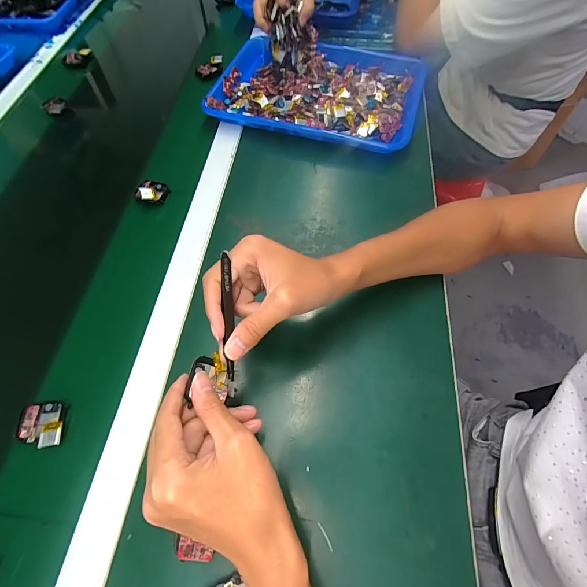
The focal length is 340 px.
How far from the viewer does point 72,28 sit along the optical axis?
73.9 centimetres

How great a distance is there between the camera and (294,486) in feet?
1.01

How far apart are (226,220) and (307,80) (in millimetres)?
293

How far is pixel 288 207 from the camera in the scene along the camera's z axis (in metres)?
0.47

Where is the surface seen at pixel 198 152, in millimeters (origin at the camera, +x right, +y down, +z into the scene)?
(-166, -246, 587)

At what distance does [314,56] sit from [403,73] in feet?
0.52

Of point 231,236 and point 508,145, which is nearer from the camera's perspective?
point 231,236

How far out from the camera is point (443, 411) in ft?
1.10

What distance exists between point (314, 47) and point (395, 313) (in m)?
0.53

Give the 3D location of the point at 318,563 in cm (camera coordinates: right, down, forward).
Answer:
(2.1, 22.2, 27.7)

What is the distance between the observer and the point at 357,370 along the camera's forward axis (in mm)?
359

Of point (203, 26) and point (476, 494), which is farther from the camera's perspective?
point (203, 26)

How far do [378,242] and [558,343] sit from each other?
1.10m

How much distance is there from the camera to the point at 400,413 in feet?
1.10

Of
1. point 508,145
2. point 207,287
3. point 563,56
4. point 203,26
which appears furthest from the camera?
point 203,26

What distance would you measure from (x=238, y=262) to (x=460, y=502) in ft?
0.94

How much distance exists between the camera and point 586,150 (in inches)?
57.90

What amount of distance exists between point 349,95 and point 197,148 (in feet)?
0.88

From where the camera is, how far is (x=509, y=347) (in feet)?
3.56

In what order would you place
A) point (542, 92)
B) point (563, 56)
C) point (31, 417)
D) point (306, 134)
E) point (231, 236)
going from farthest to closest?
point (542, 92), point (563, 56), point (306, 134), point (231, 236), point (31, 417)

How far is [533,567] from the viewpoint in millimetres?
348

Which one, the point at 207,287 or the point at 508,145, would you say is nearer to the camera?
the point at 207,287

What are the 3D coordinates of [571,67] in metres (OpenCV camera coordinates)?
(0.505, -0.412, 0.633)
